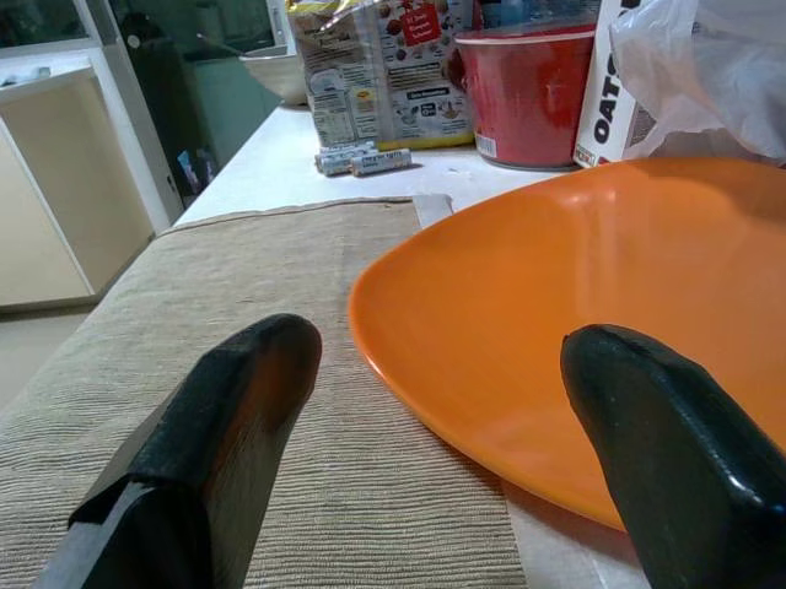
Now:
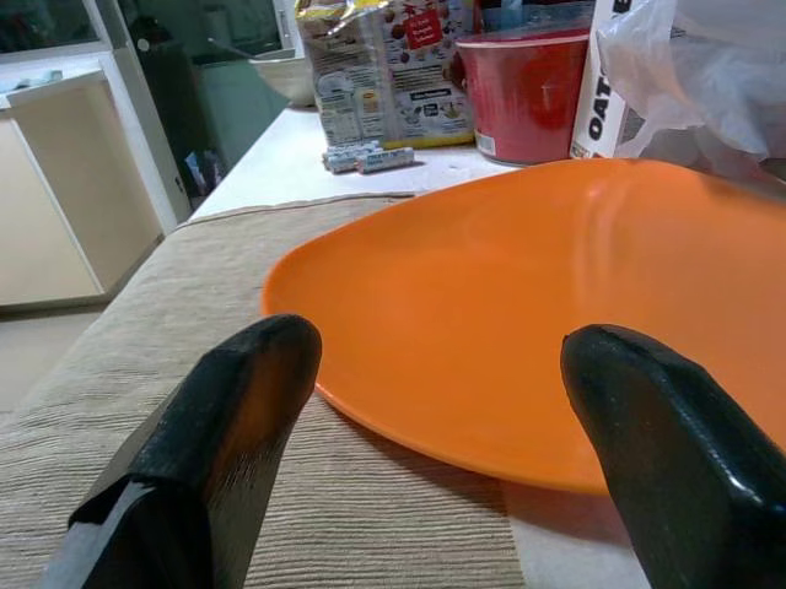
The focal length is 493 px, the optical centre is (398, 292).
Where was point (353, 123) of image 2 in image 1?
[347, 123]
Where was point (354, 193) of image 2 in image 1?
[348, 197]
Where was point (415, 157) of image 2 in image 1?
[412, 159]
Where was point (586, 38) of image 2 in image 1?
[592, 35]
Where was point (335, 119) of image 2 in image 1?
[329, 119]
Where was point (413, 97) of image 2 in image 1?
[409, 96]
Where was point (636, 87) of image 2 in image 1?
[651, 86]
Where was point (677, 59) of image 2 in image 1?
[698, 56]
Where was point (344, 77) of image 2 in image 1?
[337, 75]
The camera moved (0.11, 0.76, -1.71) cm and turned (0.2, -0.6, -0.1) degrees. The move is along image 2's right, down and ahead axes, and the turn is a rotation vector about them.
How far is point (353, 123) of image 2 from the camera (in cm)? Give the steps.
Same point in image 1: (347, 123)
Lens distortion: small
Without the rotation = (347, 123) rotated by (-0.2, 0.6, 0.1) degrees = (353, 125)
Parallax in y = 125 − 123 = 2 px, too small to triangulate
Estimated depth ≈ 43.3 cm
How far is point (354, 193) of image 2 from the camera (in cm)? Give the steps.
Same point in image 1: (348, 197)
Lens distortion: small
Without the rotation = (348, 197) rotated by (-0.2, 0.6, 0.1) degrees = (353, 199)
Parallax in y = 199 − 193 = 6 px, too small to triangulate
Estimated depth ≈ 35.4 cm
